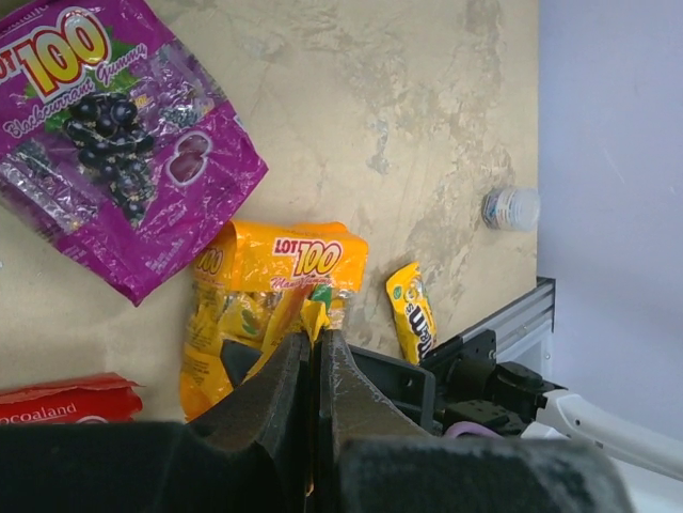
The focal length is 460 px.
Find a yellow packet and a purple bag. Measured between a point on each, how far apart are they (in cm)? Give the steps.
Yellow packet: at (417, 330), depth: about 52.8 cm
Purple bag: at (78, 109), depth: about 25.6 cm
Offset in the image plane: about 28.8 cm
Depth offset = 52.8 - 25.6 = 27.2 cm
Total distance = sqrt(offset in the image plane^2 + depth offset^2) = sqrt(28.8^2 + 27.2^2) = 39.6 cm
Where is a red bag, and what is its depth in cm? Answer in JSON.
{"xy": [96, 398], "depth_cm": 27.4}
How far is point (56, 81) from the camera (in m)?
0.247
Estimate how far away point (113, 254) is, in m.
0.267
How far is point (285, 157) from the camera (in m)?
0.409
